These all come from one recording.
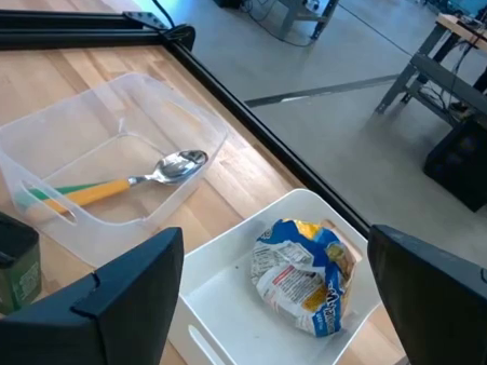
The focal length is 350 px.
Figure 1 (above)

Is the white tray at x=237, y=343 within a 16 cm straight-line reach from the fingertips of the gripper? nope
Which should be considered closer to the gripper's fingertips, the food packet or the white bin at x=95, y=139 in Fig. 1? the food packet
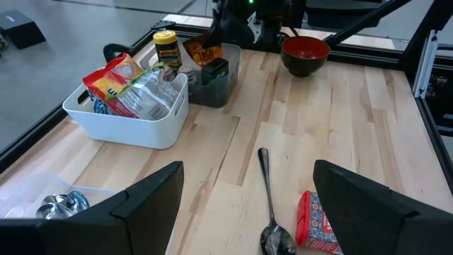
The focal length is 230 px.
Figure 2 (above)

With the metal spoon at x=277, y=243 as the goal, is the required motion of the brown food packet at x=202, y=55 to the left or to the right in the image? right
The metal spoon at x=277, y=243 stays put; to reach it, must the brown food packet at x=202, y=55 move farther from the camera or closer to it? closer
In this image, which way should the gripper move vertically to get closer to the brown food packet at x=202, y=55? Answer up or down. up
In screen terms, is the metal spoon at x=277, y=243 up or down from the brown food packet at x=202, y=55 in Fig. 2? down
